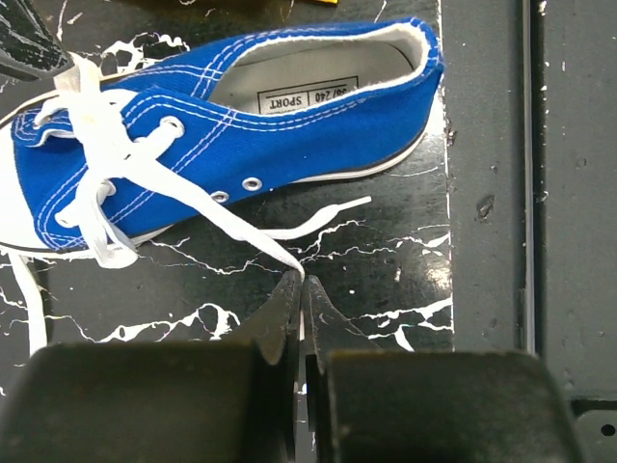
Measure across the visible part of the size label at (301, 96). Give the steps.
Actual size: about 4.8 cm
Opposite edges: (259, 104), (355, 88)
Size in pixels = sqrt((355 - 259)^2 + (104 - 88)^2) = 97 px
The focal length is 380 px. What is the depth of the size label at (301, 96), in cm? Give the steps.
Depth = focal length * actual size / size in pixels = 380 * 4.8 / 97 = 18.8 cm
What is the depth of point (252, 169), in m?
0.157
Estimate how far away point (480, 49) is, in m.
0.180
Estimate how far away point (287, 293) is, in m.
0.115
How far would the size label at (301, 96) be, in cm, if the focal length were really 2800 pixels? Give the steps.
Depth = focal length * actual size / size in pixels = 2800 * 4.8 / 97 = 138.6 cm
